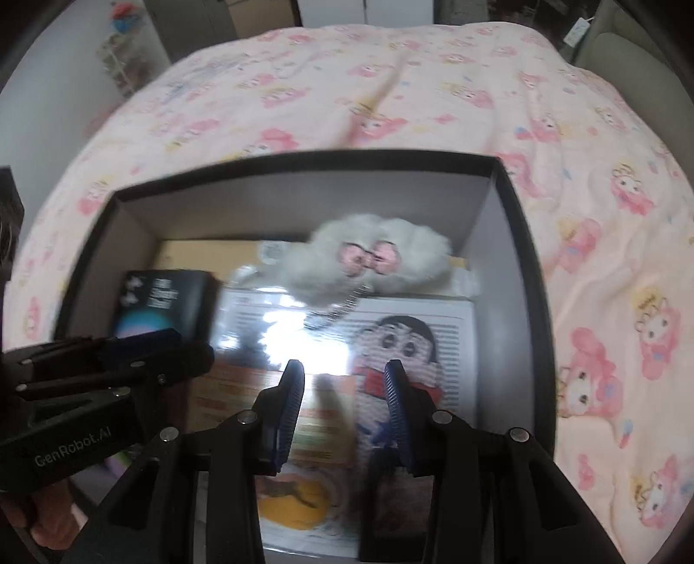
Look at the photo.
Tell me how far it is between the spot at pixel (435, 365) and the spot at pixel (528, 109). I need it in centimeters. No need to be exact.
Around 44 cm.
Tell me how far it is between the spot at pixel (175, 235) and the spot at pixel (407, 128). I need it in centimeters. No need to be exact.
Around 28 cm.
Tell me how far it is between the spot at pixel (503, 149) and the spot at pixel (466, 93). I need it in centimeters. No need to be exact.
Around 16 cm.
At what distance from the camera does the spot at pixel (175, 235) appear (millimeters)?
I'd say 211 mm.
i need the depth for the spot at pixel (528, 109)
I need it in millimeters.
The depth is 271 mm.
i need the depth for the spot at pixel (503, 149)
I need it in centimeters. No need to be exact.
The spot at pixel (503, 149) sits about 24 cm away.
